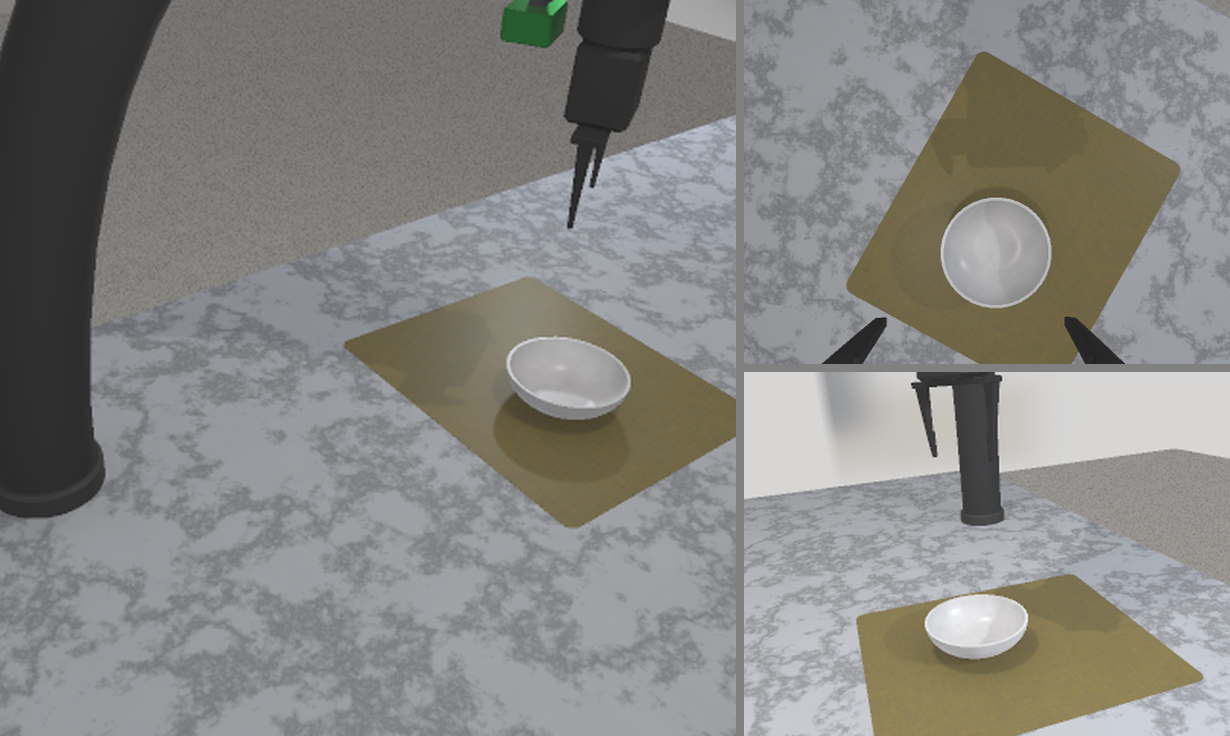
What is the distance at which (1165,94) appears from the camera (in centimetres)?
33.3

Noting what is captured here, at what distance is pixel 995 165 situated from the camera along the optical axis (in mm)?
325

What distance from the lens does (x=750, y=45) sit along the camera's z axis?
0.308 m

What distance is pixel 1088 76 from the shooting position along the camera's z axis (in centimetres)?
32.8

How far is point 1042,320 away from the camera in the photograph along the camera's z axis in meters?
0.331

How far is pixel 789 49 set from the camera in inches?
12.23

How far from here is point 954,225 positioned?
0.982 feet

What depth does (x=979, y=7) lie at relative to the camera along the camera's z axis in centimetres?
32.0
